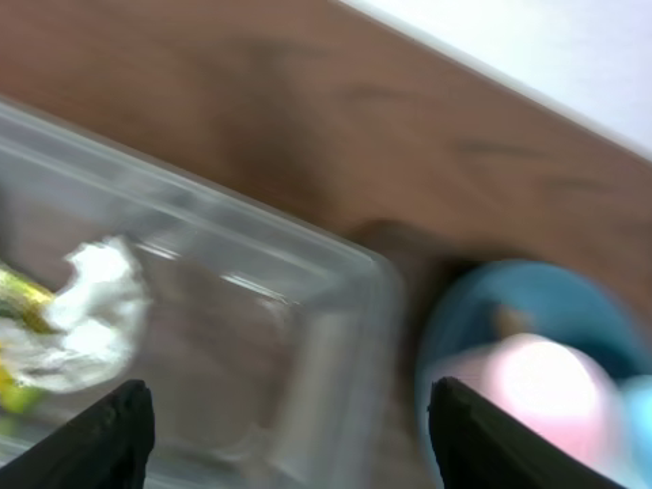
(1) Depth estimate for the point at (0, 313), please.
Solution: Approximately 221 mm.
(2) Farther one, the point at (496, 260) or the point at (147, 204)?
Solution: The point at (496, 260).
(3) Report the depth difference of the point at (519, 118) with respect to the point at (544, 341).
Solution: Approximately 192 mm.
(4) Determine whether the point at (461, 192) is positioned at a distance of less than 800 mm from the camera.
Solution: Yep.
(5) How far does the point at (351, 291) sit from the point at (519, 118)?
Solution: Approximately 320 mm.
(6) Checking: how far is the point at (351, 291) from my camera right now?
Solution: Approximately 236 mm.
